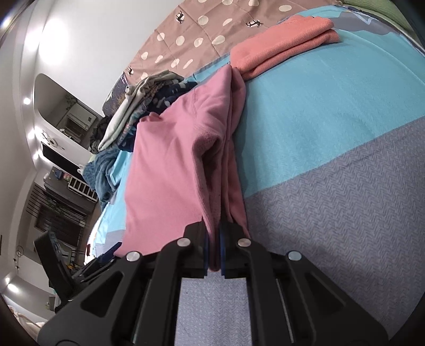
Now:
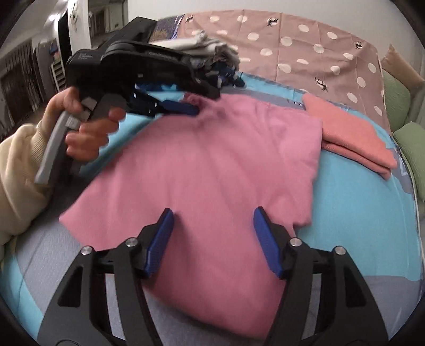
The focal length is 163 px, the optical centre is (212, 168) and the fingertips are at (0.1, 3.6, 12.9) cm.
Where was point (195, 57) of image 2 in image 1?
[136, 107]
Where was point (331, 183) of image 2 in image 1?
[268, 96]
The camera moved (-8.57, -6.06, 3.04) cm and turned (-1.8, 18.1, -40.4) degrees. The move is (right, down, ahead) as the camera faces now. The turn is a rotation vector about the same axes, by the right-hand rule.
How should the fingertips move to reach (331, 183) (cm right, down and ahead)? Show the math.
Same point in image 1: (268, 96)
Lens distortion: too large to triangulate
Estimated depth ≈ 14.7 cm
Right of the camera ≈ 13.4 cm
Down from the camera ≈ 1.7 cm
From the fingertips = (right, down, depth) − fingertips = (13.4, 1.7, 14.7) − (0.1, 3.6, 12.9) = (13.3, -1.9, 1.8) cm
Is that point where the fingertips would close? no
